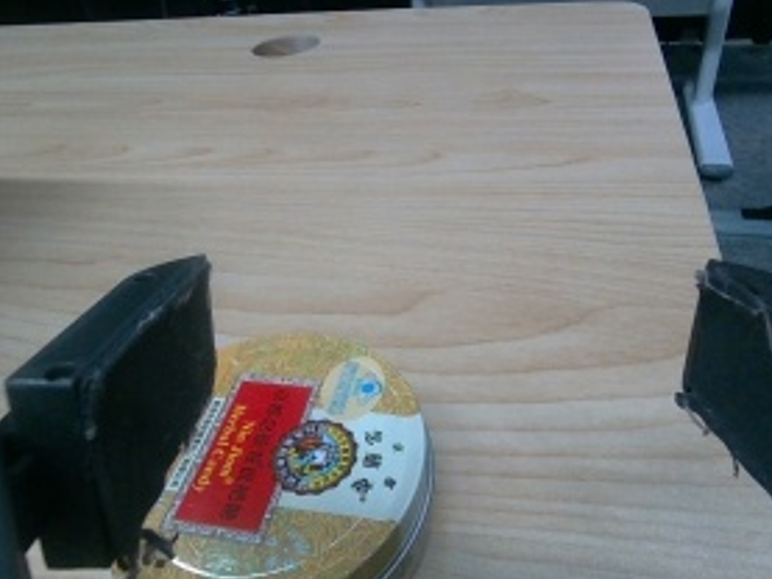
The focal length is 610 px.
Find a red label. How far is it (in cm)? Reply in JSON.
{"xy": [227, 496], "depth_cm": 12.2}
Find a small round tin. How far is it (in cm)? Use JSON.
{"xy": [288, 513], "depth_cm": 11.8}
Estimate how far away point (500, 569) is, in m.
0.129
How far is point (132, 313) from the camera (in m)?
0.076
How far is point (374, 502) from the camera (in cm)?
11.8
